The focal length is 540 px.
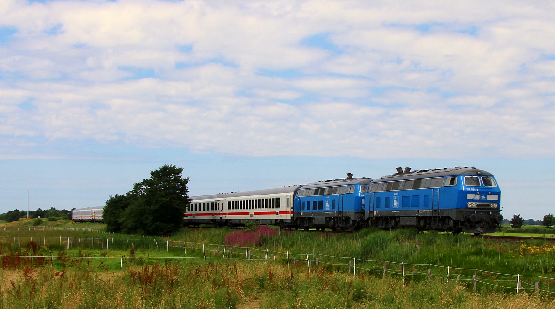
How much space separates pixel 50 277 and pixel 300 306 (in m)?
10.4

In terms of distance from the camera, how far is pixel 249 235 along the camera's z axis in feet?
129

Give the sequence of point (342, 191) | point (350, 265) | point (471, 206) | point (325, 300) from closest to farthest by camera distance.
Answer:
point (325, 300) → point (350, 265) → point (471, 206) → point (342, 191)

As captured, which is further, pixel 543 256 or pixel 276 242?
pixel 276 242

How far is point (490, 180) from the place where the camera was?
31899mm

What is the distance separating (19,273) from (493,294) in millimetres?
20095

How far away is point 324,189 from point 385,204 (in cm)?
932

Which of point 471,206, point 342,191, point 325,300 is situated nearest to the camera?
point 325,300

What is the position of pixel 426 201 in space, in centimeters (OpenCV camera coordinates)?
(929, 294, 3360)

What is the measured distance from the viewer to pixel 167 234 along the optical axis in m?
53.9

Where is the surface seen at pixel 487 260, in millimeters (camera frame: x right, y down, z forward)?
(9063, 4576, 23149)

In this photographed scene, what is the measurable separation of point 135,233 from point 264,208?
1359 cm

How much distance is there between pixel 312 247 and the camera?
105ft

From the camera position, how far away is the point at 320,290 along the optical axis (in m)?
19.0

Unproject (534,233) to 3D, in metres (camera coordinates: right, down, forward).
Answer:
(22.72, 6.99, 47.51)

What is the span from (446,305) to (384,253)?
10220 millimetres

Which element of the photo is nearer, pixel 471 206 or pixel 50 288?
pixel 50 288

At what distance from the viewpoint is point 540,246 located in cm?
2498

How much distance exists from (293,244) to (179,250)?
25.4 ft

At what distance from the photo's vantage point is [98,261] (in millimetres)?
30143

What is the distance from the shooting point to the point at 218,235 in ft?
145

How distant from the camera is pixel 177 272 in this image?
2203 centimetres
